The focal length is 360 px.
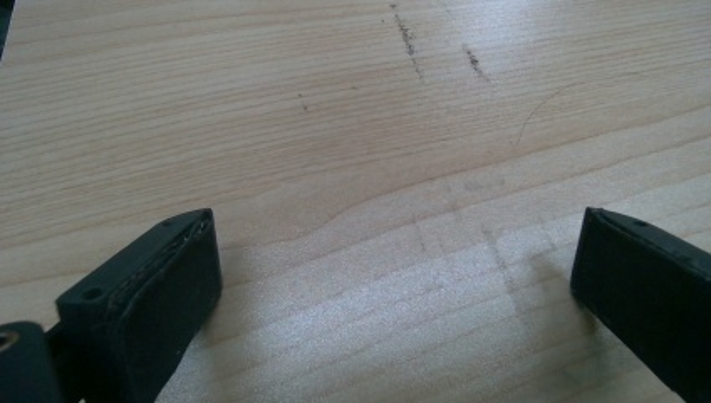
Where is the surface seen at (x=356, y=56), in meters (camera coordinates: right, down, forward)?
(0.001, -0.053, 0.133)

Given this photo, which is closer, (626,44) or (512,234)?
(512,234)

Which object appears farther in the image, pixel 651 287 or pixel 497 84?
pixel 497 84

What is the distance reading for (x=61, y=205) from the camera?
0.353ft

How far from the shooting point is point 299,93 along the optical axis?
12.5 centimetres

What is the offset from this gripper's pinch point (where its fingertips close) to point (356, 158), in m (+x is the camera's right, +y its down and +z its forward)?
(-0.010, -0.020, 0.001)

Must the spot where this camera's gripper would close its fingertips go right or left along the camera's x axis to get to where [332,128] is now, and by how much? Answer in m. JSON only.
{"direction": "left", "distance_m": 0.018}

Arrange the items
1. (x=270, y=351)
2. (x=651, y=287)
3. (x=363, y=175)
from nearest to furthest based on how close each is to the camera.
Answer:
(x=651, y=287) < (x=270, y=351) < (x=363, y=175)

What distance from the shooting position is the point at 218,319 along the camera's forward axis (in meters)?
0.093

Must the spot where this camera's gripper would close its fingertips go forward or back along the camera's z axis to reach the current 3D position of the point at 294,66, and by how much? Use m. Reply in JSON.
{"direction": "forward", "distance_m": 0.019}

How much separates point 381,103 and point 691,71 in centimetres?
11.1

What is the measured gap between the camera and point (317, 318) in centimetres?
9.3

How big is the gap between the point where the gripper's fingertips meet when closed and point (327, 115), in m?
0.041

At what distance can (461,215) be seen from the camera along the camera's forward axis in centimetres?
10.4

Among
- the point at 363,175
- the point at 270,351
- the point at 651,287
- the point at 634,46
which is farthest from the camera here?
the point at 634,46

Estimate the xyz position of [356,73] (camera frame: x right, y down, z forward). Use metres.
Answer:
(0.001, -0.046, 0.129)

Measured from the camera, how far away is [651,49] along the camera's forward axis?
0.133 metres

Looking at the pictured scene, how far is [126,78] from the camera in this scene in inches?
5.11

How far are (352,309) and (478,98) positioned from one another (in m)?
0.082

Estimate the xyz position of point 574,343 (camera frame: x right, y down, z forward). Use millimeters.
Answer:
(54, 35, 89)

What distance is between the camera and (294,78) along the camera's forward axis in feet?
0.422

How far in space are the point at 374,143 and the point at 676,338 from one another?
0.084 meters

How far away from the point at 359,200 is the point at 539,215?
5.2 cm

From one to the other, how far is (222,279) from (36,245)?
0.056 m

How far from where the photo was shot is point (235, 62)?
132 millimetres

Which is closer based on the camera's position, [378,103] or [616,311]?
[616,311]

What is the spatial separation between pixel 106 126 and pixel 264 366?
9.5 cm
